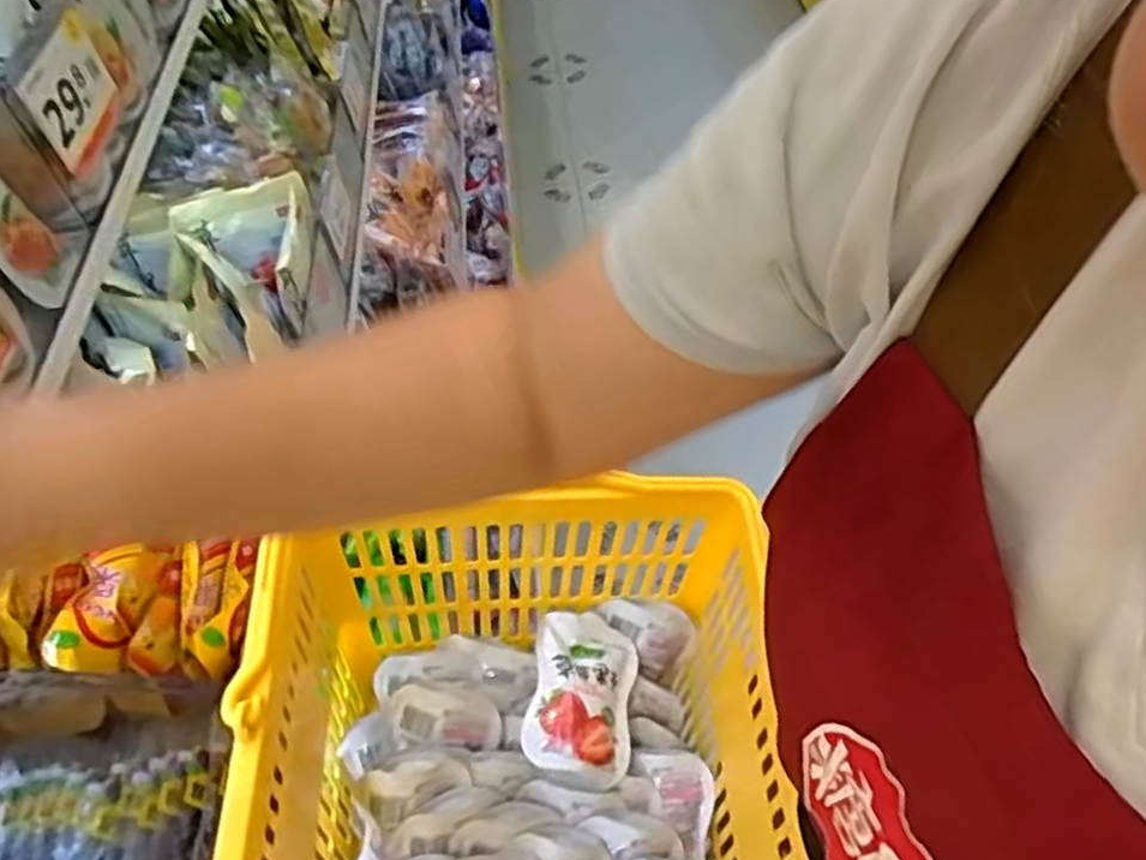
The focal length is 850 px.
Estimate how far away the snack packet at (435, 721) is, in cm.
59.8
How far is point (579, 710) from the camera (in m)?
0.611
